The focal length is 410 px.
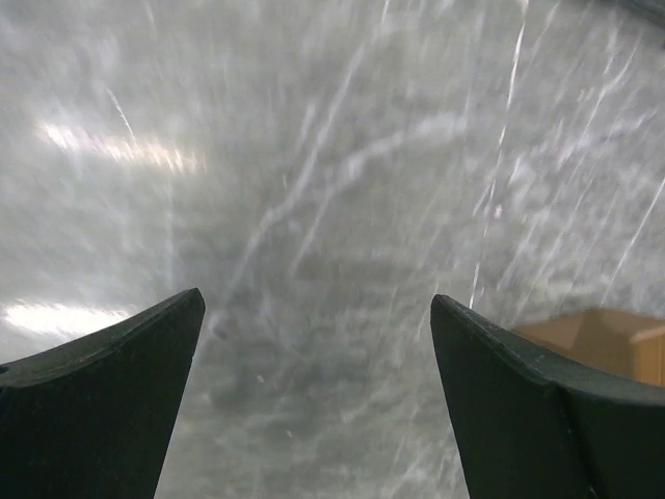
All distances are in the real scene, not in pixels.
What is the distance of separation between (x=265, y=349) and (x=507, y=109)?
24.6cm

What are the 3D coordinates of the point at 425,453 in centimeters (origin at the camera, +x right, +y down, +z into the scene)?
(7.2, 15.3, 30.7)

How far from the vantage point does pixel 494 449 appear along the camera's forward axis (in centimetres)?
9.0

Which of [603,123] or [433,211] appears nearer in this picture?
[433,211]

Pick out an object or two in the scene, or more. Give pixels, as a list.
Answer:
- box [608,338]

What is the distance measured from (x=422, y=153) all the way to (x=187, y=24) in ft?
0.54

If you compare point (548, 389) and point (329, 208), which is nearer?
point (548, 389)

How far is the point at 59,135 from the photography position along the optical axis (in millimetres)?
213

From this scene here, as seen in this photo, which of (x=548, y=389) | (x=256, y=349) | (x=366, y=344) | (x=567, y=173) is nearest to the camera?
(x=548, y=389)

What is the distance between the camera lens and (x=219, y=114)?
9.35 inches

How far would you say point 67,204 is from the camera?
8.53 inches

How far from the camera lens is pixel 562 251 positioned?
332 mm

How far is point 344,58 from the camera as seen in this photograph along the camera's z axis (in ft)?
0.85

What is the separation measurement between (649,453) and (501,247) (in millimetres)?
277

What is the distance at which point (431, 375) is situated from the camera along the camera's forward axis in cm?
30.2

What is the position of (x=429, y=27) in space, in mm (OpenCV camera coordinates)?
(67, -153, 275)

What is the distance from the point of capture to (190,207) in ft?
0.78

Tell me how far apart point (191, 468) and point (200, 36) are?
25.9 cm
